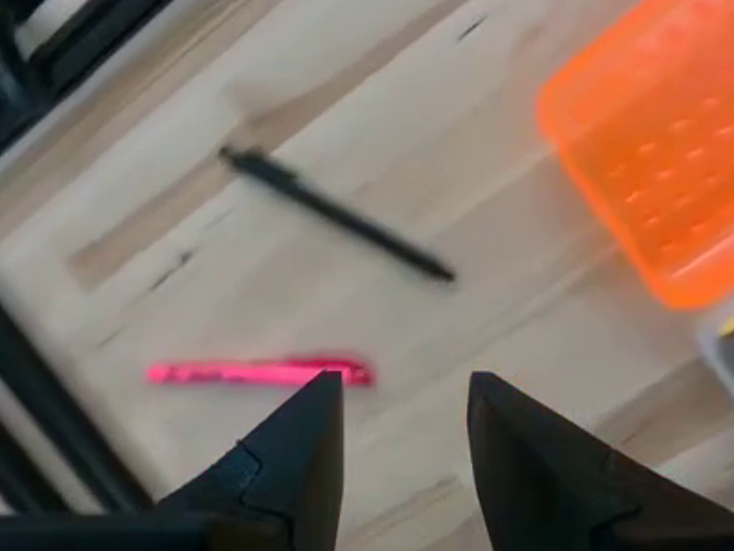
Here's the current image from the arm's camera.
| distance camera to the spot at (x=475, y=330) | 12.9 inches. |
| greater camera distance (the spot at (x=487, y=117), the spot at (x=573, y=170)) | The spot at (x=487, y=117). |
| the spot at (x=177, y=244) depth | 13.4 inches. |
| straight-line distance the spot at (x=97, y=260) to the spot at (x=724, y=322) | 13.4 inches. |
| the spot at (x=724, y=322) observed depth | 11.1 inches. |
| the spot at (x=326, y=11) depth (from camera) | 12.3 inches. |
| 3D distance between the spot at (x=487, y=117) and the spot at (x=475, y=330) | 4.5 inches. |
